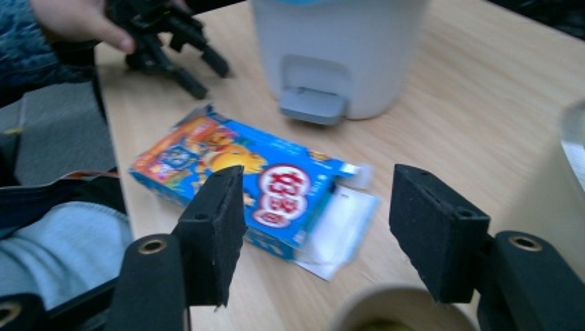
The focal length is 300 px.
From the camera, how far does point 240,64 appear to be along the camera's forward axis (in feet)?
1.362

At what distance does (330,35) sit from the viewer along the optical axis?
25.8cm

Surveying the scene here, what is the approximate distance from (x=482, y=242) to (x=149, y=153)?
0.258 meters

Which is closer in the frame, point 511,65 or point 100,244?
point 100,244

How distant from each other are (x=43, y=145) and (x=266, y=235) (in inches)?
58.08

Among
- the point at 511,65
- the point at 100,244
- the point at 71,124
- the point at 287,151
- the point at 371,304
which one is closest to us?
the point at 371,304

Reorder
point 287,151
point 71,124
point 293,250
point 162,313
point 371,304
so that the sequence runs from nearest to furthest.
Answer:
point 162,313 < point 371,304 < point 293,250 < point 287,151 < point 71,124

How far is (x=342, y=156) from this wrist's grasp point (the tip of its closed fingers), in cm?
19.4

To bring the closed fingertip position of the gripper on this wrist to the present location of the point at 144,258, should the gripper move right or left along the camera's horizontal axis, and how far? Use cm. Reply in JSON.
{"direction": "left", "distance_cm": 3.9}

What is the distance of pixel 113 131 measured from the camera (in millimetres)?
344

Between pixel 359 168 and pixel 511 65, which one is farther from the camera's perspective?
pixel 511 65

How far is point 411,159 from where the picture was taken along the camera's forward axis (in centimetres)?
29.5

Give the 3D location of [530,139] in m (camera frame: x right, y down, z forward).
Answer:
(0.246, -0.027, 0.305)

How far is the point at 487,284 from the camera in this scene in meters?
0.067

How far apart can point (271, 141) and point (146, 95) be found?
0.201 m

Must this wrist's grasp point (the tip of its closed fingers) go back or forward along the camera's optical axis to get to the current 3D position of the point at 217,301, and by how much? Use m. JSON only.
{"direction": "back", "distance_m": 0.041}

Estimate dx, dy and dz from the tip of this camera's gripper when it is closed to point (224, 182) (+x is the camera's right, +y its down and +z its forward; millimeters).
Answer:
(-29, -3, -25)

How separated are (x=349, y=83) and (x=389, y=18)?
6.8 centimetres

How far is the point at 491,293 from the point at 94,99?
173.1 centimetres

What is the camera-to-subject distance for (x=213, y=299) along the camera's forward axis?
2.79 inches

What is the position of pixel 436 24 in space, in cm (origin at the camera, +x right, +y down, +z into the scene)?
(22.2, -21.8, 45.4)

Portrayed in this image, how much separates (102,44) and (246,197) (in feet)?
1.332

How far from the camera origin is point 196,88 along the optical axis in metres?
0.349

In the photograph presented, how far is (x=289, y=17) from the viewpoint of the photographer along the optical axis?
10.35 inches

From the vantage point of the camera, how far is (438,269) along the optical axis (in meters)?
0.074

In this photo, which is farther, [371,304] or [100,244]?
[100,244]

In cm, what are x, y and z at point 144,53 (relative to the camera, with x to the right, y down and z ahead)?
(-16.6, -12.8, 33.6)
